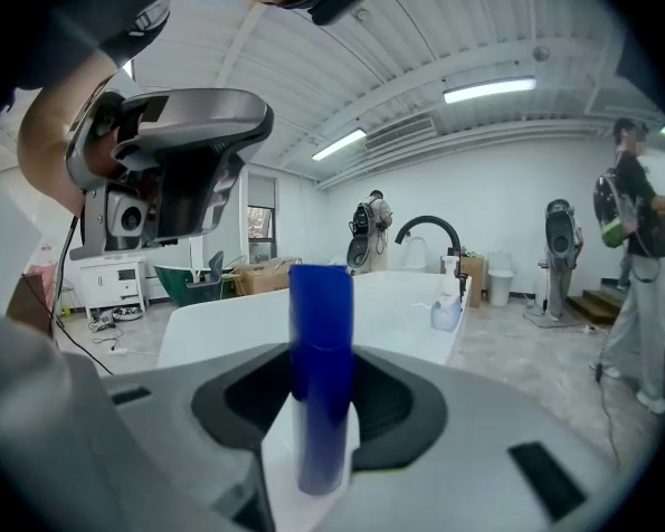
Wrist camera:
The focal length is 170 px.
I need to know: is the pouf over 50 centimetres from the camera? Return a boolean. not in the image
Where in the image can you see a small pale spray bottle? (448, 311)
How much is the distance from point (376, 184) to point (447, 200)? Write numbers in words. one hundred fifty centimetres
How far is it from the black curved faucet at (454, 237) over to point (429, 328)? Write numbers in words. twenty-five centimetres
